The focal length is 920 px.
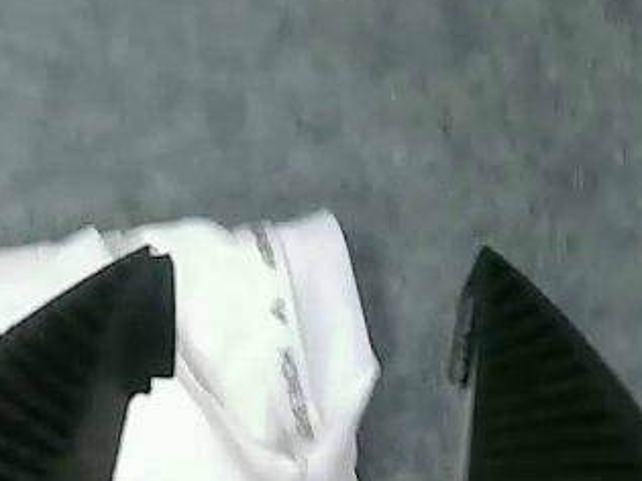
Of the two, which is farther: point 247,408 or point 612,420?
point 247,408

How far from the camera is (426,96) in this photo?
26.5 centimetres

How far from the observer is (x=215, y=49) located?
255 millimetres

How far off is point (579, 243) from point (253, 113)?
99 mm

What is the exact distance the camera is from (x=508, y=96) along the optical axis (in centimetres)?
26.8

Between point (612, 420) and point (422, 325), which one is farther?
point (422, 325)

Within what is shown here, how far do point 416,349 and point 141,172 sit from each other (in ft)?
0.29

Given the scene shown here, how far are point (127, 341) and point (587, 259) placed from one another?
183 millimetres

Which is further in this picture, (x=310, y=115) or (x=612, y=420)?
(x=310, y=115)

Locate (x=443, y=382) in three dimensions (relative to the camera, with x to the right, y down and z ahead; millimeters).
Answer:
(33, 38, 262)

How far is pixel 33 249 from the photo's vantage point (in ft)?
0.80

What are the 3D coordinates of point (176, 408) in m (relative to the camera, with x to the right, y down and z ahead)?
(-0.039, 0.045, 0.249)

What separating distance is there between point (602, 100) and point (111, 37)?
141mm

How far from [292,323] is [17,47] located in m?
0.11

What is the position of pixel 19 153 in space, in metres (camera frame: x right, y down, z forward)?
(-0.082, -0.023, 0.245)

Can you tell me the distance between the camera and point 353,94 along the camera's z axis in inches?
10.28

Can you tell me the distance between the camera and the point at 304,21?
259mm

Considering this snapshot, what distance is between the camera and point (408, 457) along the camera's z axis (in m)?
0.26

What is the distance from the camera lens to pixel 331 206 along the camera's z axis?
25.9 cm

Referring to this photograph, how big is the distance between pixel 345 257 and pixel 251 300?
2.8 cm

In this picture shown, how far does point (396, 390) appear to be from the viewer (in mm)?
260
